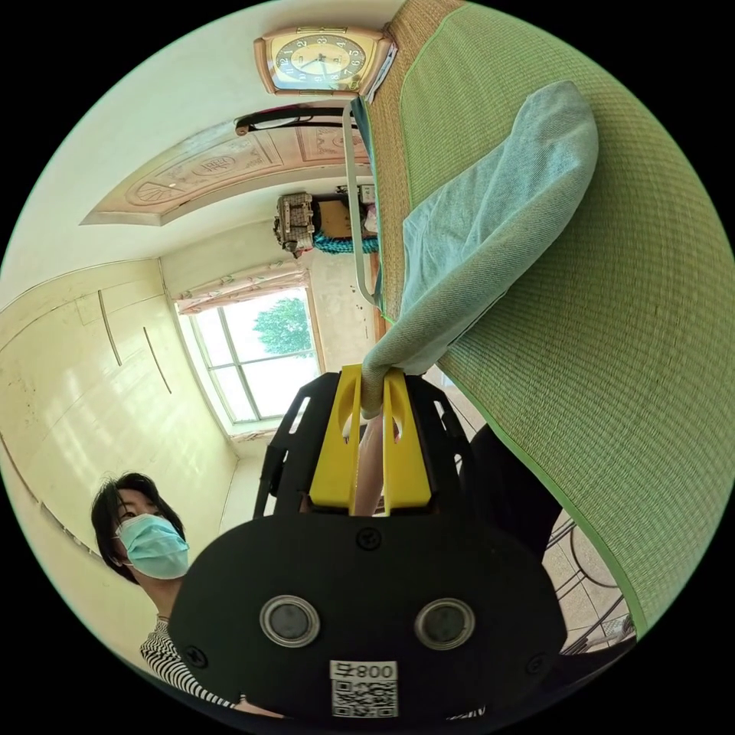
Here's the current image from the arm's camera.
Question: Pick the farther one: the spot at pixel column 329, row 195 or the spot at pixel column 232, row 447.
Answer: The spot at pixel column 232, row 447.

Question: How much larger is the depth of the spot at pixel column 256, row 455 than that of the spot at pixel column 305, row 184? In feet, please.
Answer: 8.3ft.

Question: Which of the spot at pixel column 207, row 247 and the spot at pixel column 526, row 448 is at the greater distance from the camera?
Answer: The spot at pixel column 207, row 247.

